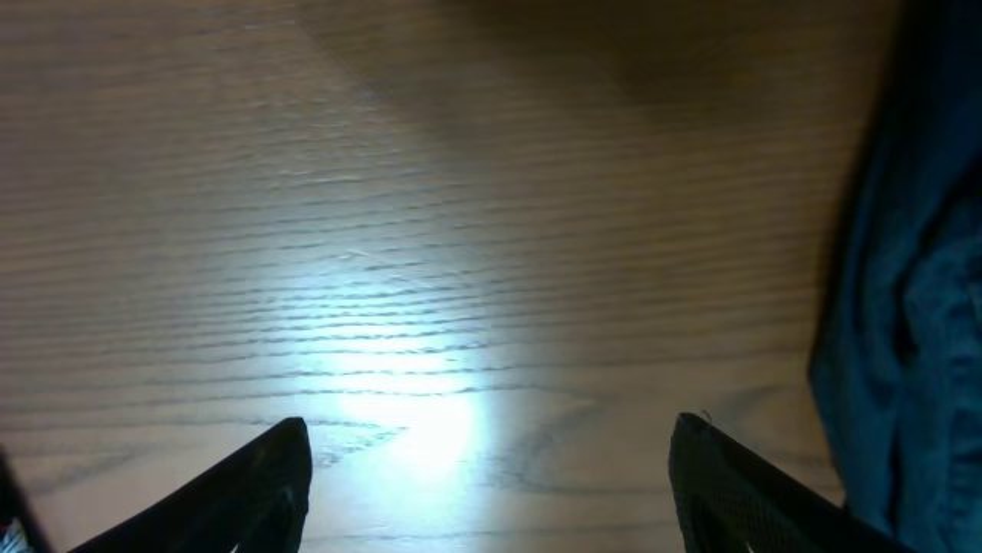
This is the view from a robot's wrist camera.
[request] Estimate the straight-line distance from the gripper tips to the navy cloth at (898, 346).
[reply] 7.2 in
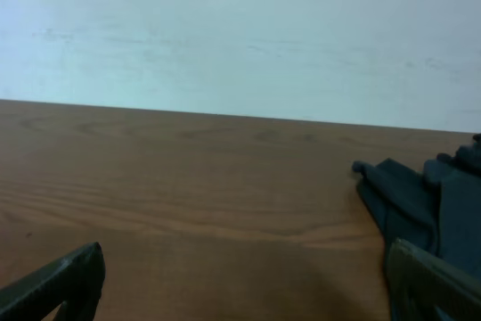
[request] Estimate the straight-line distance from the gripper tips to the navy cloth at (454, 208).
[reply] 12.6 in
